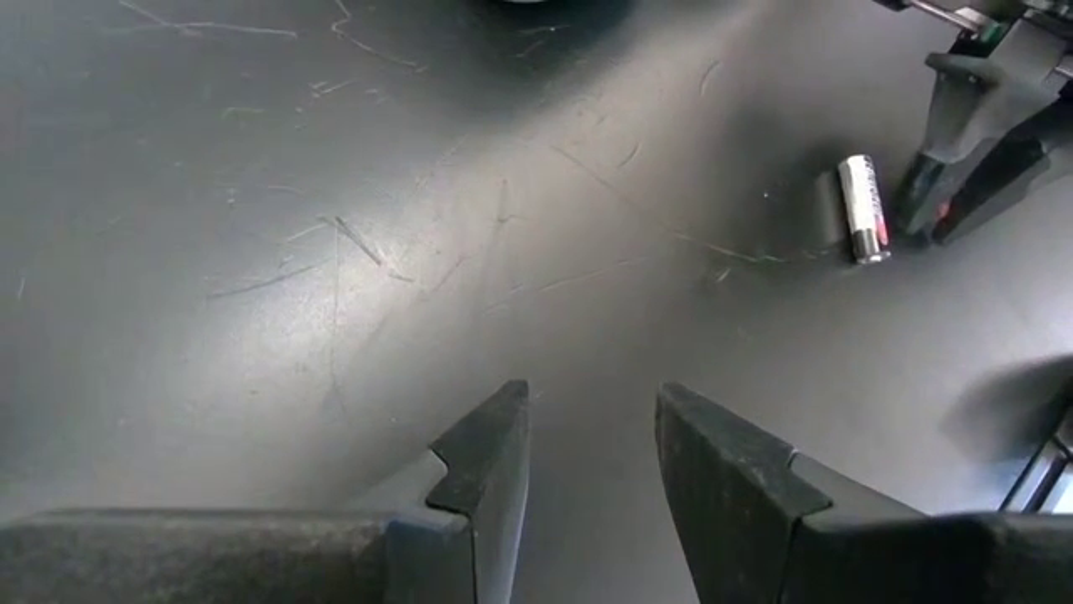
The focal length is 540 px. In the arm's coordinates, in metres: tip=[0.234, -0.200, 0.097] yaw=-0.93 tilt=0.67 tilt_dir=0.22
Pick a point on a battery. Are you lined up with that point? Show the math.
Battery: pixel (862, 200)
Spot straight below the gripper: (488, 423)
Gap right in the picture ≈ 0.170 m
Gap up in the picture ≈ 0.102 m
Picture right, in the arm's axes = (cos(yaw), sin(yaw)) = (cos(-0.93), sin(-0.93)) = (0.598, -0.802)
Picture up, in the arm's axes = (-sin(yaw), cos(yaw)) = (0.802, 0.598)
Move = gap right · picture right + gap up · picture up = 0.170 · (0.598, -0.802) + 0.102 · (0.802, 0.598) = (0.183, -0.075) m
New position = tip + move = (0.234, -0.200) + (0.183, -0.075) = (0.417, -0.275) m
Distance to move = √(0.183² + (-0.075)²) = 0.198 m
Lined up (within 0.02 m)? 0.198 ≥ 0.02, so no
